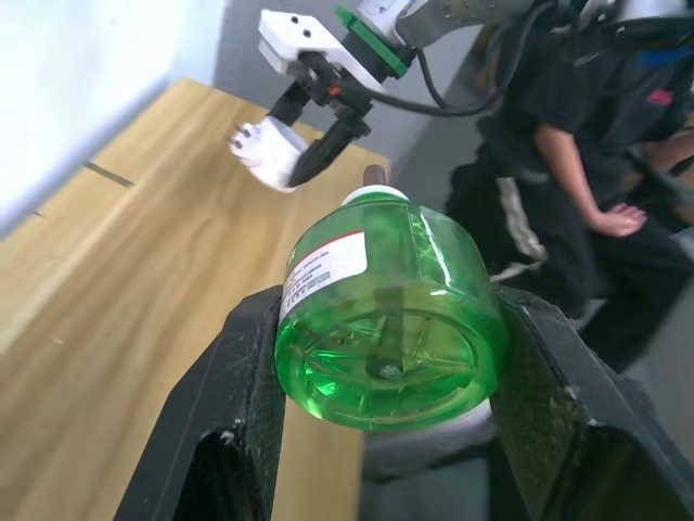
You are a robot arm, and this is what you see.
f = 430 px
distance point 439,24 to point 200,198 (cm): 24.8
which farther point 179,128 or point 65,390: point 179,128
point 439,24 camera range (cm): 30.5
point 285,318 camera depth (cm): 7.5
